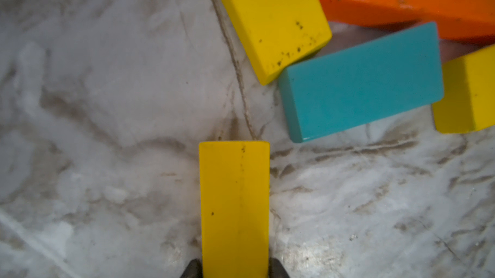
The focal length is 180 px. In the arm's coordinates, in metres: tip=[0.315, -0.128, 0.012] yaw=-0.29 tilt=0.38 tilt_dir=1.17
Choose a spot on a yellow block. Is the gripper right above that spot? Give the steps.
Yellow block: pixel (234, 163)
Where the gripper would land: (236, 268)
Error right in the image: about -0.001 m
Error up in the image: about 0.053 m
Image right, in the arm's axes = (cos(yaw), sin(yaw)) = (cos(-0.29), sin(-0.29)) = (0.958, -0.286)
Image up, in the arm's axes = (-sin(yaw), cos(yaw)) = (0.286, 0.958)
Move = error right * image right + error up * image up = -0.001 * (0.958, -0.286) + 0.053 * (0.286, 0.958) = (0.014, 0.051) m
Target = tip + move = (0.315, -0.128) + (0.014, 0.051) = (0.329, -0.077) m
Distance to move = sqrt(0.014^2 + 0.051^2) = 0.053 m
Lined up (within 0.02 m)? 0.053 >= 0.02, so no
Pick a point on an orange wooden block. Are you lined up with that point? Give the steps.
Orange wooden block: pixel (401, 14)
Where the gripper would land: (236, 268)
Error right in the image: about 0.068 m
Error up in the image: about 0.110 m
Image right, in the arm's axes = (cos(yaw), sin(yaw)) = (cos(-0.29), sin(-0.29)) = (0.958, -0.286)
Image up, in the arm's axes = (-sin(yaw), cos(yaw)) = (0.286, 0.958)
Move = error right * image right + error up * image up = 0.068 * (0.958, -0.286) + 0.110 * (0.286, 0.958) = (0.097, 0.086) m
Target = tip + move = (0.315, -0.128) + (0.097, 0.086) = (0.412, -0.042) m
Distance to move = sqrt(0.097^2 + 0.086^2) = 0.130 m
Lined up (within 0.02 m)? 0.130 >= 0.02, so no
